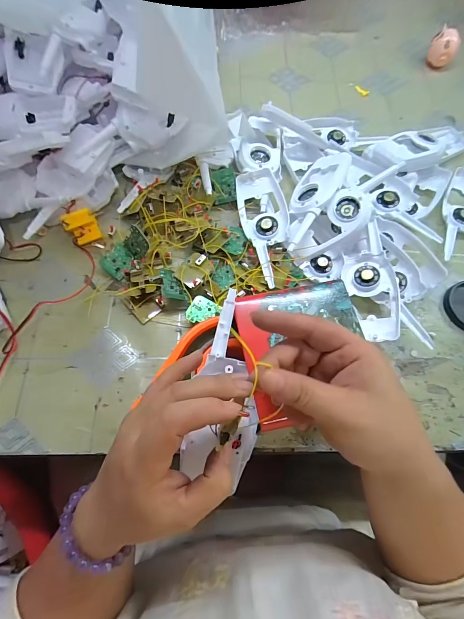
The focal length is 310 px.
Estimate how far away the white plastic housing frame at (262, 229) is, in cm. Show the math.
Endpoints: (247, 172), (273, 288)
Real size ≈ 15.0 cm
Apparent size = √((273 − 247)² + (288 − 172)²) = 119 px
Depth = focal length × real size / apparent size = 310 × 15.0 / 119 = 39.1 cm
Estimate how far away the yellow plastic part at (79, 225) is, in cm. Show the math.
Endpoints: (75, 210), (88, 245)
Real size ≈ 4.6 cm
Apparent size = √((88 − 75)² + (245 − 210)²) = 37 px
Depth = focal length × real size / apparent size = 310 × 4.6 / 37 = 38.5 cm
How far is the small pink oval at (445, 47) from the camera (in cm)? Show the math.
Endpoints: (452, 27), (435, 69)
Real size ≈ 8.0 cm
Apparent size = √((452 − 435)² + (69 − 27)²) = 45 px
Depth = focal length × real size / apparent size = 310 × 8.0 / 45 = 55.1 cm
